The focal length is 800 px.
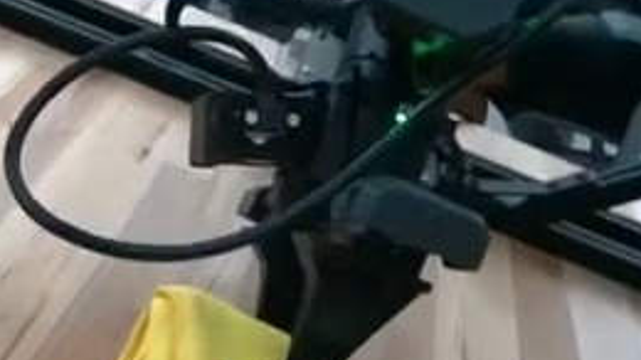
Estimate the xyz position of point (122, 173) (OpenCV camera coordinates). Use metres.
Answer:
(-0.127, -0.004, 0.504)

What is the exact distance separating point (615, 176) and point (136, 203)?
34.5 centimetres

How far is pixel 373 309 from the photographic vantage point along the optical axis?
12.89 inches

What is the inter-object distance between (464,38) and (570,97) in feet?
5.714

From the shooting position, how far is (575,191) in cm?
61.7

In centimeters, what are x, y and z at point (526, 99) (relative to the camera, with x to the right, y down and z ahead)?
(46.6, -17.9, 197.9)

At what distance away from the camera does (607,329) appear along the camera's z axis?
57.6cm

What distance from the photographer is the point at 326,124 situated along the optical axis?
334 mm

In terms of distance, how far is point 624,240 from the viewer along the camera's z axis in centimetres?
66.1

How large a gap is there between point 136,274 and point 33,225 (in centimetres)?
6.5

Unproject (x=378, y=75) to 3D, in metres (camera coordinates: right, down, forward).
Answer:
(0.021, -0.039, 0.322)

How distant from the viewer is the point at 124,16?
65.4cm

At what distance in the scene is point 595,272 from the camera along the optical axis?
2.087 feet

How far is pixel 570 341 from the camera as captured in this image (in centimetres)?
54.5

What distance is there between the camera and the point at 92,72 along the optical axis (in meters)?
0.597
